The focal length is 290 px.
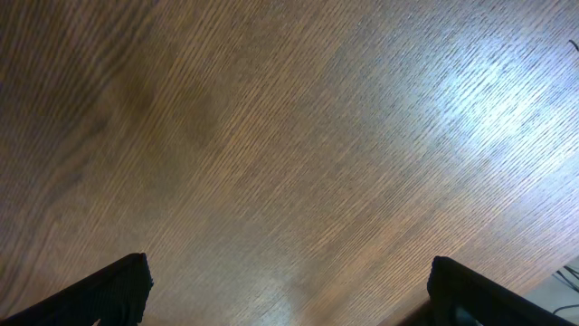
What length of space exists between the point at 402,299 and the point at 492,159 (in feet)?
0.488

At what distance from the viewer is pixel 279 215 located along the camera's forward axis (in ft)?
0.769

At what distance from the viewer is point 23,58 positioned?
0.185 m

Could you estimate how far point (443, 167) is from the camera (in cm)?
21.9

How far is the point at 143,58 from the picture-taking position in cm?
18.6

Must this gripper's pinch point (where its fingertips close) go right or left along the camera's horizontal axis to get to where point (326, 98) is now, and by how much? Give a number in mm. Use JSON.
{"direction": "right", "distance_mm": 27}

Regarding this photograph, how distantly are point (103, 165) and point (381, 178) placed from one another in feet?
0.680

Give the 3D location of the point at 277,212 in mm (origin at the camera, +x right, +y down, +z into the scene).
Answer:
(-8, 40, 233)

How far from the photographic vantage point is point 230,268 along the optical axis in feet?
0.837

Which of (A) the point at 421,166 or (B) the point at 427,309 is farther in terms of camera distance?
(B) the point at 427,309

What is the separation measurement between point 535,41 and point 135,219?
30.9 centimetres

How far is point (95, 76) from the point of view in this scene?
0.190 m

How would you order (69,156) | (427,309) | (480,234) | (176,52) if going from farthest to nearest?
(427,309) → (480,234) → (69,156) → (176,52)

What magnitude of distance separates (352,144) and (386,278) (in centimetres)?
13.5

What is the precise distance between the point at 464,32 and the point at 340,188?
0.430 ft

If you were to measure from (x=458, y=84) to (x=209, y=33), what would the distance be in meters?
0.165

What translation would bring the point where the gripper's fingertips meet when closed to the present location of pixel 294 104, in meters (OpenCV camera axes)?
(0.005, -0.074, 0.104)

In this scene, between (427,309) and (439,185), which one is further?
(427,309)

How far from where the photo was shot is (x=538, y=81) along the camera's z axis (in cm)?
19.4

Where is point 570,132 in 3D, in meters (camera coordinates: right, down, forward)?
(0.203, -0.021, 0.209)

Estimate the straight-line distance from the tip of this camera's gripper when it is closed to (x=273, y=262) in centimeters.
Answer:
16.7

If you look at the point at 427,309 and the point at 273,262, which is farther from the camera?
the point at 427,309

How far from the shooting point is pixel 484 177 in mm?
223

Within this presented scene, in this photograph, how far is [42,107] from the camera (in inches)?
7.76

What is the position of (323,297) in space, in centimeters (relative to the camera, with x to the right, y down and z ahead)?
(3.4, 12.5, 27.0)

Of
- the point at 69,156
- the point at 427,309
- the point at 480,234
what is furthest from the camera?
the point at 427,309

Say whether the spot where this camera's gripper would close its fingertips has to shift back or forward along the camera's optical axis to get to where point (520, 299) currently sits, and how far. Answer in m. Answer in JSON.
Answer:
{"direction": "back", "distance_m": 0.030}
